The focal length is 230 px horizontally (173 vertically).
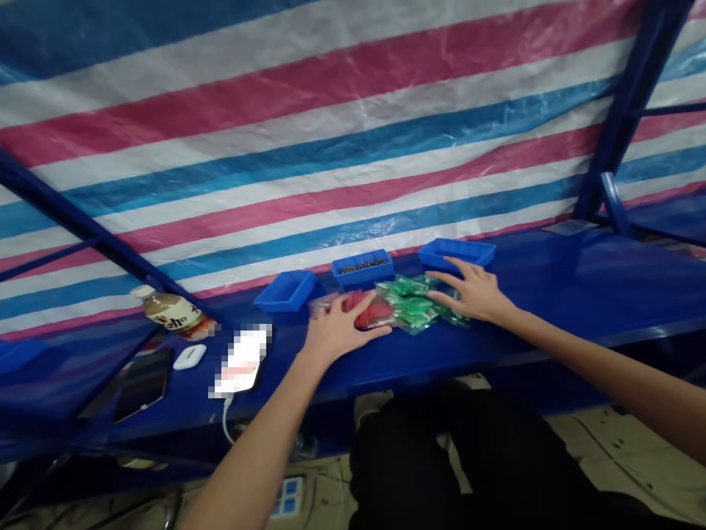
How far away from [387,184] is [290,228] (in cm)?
29.3

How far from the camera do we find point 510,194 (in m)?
0.558

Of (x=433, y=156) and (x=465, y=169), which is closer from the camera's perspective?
(x=433, y=156)

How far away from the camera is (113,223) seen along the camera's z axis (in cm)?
55.3

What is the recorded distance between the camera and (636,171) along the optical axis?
21.27 inches

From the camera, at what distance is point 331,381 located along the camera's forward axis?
1.207ft

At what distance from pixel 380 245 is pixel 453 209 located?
0.226 m

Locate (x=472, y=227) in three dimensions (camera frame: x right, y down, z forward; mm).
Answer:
(323, -135, 608)

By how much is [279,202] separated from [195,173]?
0.177m

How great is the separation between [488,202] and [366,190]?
31.7cm

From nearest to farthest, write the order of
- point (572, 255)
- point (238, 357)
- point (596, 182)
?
point (238, 357)
point (596, 182)
point (572, 255)

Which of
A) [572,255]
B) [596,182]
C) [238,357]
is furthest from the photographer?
[572,255]

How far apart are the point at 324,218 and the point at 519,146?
0.502 metres

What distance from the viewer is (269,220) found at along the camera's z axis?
24.04 inches

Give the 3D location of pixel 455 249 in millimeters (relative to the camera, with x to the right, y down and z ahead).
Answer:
(258, -51, 564)

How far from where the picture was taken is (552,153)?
49.4 cm

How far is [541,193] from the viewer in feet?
1.813

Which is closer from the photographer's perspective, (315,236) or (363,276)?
(363,276)

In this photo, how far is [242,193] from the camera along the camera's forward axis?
1.844ft

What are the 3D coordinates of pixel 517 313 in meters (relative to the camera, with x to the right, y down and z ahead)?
(0.243, 0.094, 0.326)

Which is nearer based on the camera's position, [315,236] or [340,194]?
[340,194]

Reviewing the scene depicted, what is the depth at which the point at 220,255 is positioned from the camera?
659 mm

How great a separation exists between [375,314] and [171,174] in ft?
1.886
